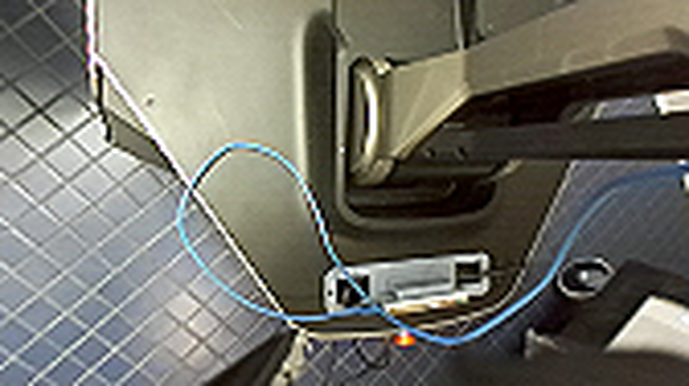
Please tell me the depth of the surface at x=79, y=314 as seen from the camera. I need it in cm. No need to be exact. 63
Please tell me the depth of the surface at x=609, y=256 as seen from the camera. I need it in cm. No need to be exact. 104
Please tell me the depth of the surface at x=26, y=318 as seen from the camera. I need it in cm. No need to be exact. 60
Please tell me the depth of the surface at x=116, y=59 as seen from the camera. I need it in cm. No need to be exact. 33
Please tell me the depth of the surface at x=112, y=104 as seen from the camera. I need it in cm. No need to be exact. 34
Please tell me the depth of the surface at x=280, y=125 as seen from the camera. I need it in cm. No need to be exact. 38
